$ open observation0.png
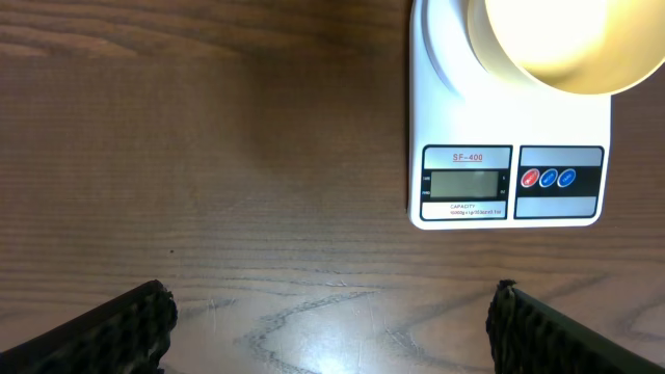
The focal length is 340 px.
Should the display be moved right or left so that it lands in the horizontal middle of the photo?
left
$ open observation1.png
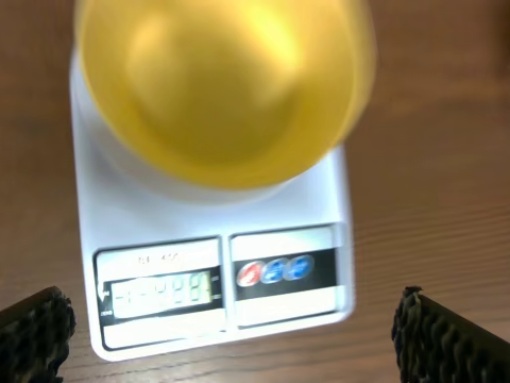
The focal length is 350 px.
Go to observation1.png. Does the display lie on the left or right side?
left
